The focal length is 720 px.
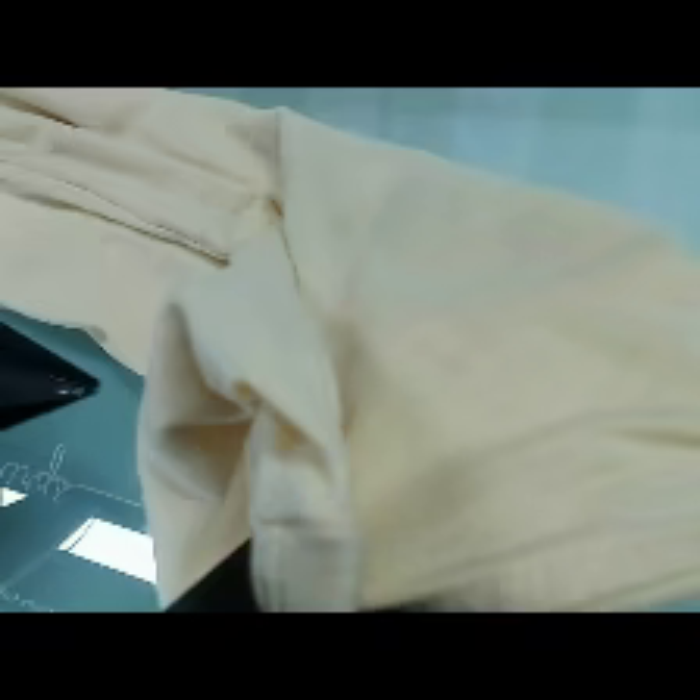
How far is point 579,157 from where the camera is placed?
32.8 cm

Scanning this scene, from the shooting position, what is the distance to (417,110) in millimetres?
357

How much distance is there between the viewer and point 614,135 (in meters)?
0.322

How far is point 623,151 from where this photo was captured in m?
0.322

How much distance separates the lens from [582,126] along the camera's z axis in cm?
32.7

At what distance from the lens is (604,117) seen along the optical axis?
1.058ft

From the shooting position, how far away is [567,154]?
1.086 feet

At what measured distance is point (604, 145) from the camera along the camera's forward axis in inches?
12.77
